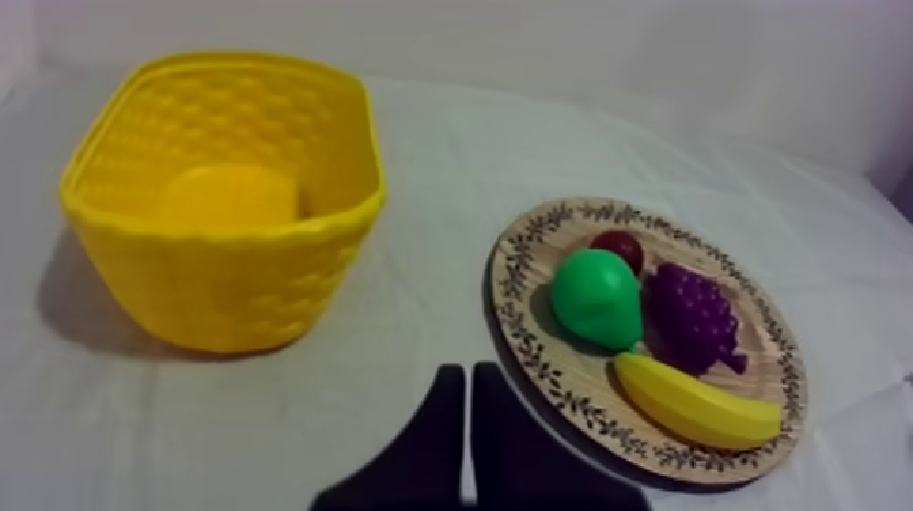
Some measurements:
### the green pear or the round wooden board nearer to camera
The green pear is the nearer one.

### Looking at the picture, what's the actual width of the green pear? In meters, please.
0.067 m wide.

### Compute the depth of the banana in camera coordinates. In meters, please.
The depth is 0.327 m.

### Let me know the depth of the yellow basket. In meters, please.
Around 0.418 m.

